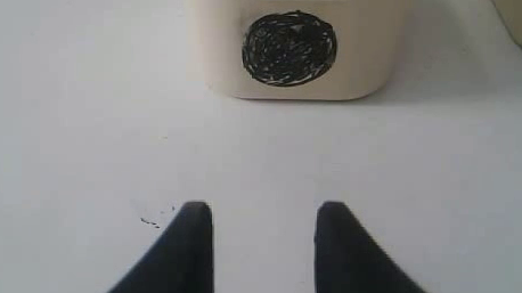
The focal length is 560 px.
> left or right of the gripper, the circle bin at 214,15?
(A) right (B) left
B
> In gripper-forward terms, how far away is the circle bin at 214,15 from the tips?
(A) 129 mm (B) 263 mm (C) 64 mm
B
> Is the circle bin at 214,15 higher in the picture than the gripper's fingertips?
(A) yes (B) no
A
